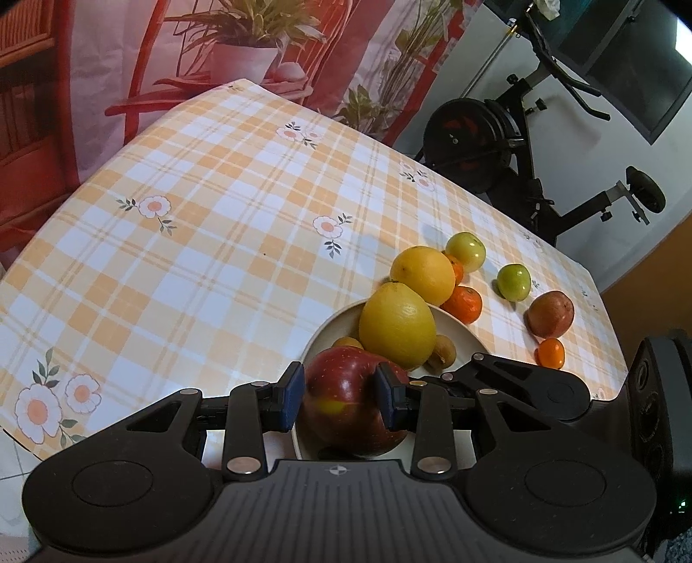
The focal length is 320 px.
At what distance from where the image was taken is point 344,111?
0.780 m

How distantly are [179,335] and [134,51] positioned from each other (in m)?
0.449

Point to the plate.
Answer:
(322, 342)

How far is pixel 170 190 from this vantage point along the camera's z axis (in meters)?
0.262

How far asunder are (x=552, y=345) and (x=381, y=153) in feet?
1.212

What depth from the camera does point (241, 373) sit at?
20.2cm

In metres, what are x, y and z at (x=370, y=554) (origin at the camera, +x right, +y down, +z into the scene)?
(0.005, 0.040, 0.038)

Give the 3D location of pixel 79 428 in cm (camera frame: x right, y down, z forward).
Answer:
(-15.5, 8.1, 13.4)

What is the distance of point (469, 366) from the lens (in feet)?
0.651

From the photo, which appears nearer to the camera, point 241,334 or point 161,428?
point 161,428

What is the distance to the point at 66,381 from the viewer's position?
0.474 feet

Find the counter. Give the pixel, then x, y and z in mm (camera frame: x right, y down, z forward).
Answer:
(216, 243), at (-100, -41, 252)

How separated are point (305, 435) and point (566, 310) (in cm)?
34.9

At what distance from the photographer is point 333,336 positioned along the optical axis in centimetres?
22.3

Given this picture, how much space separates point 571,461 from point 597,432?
0.118 meters

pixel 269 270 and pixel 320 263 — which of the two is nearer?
pixel 269 270

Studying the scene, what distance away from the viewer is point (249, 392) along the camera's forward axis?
0.320ft

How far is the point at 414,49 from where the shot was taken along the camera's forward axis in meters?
0.699

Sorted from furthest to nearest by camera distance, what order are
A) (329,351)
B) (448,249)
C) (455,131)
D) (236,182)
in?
(455,131) → (448,249) → (236,182) → (329,351)
